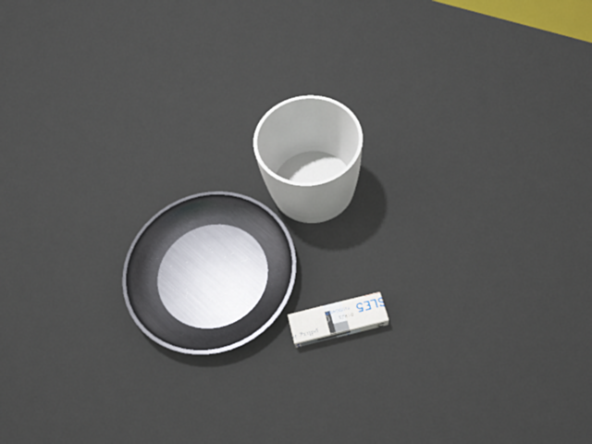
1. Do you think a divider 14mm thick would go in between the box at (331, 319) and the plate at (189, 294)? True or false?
false
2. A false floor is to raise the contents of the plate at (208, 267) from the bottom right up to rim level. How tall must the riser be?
18mm
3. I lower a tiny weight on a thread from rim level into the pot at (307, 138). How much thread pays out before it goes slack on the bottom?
83mm
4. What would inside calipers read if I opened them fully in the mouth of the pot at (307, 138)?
97mm
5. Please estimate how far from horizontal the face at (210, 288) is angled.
0°
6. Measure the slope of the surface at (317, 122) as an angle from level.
86°
